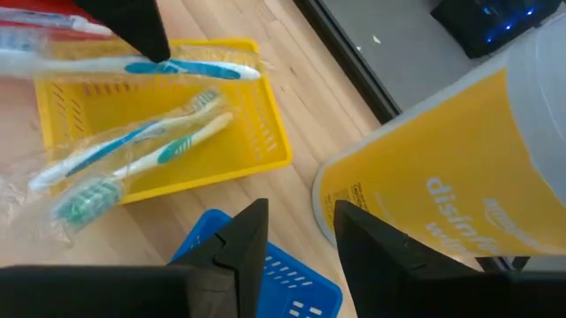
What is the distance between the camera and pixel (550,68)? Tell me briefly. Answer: Pixel (550,68) sits 10.8 centimetres from the camera.
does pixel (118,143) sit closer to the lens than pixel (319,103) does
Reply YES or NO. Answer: YES
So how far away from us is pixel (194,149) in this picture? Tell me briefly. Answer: Along the camera's viewing axis, pixel (194,149) is 25.0 centimetres out.
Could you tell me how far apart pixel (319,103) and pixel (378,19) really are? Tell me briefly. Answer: distance from pixel (319,103) to pixel (378,19) is roughly 181.2 centimetres
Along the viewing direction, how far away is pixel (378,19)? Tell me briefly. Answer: The camera is separated from pixel (378,19) by 181.9 centimetres.
